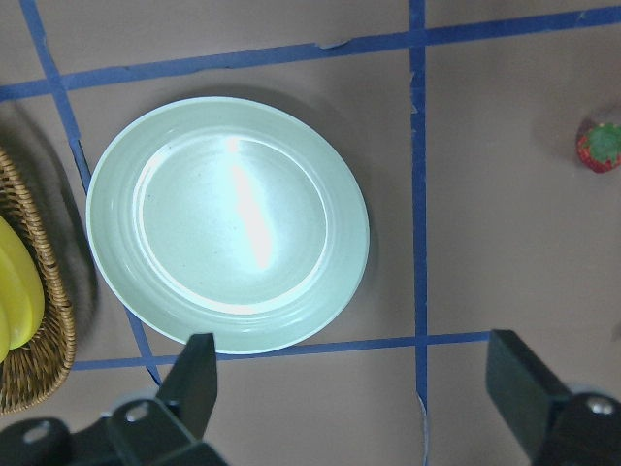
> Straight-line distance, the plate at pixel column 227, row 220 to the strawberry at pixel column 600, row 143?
25.3 centimeters.
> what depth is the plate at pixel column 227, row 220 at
33.2 centimeters.
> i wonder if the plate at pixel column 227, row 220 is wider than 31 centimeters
No.
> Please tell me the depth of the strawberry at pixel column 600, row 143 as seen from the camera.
28.5 centimeters.
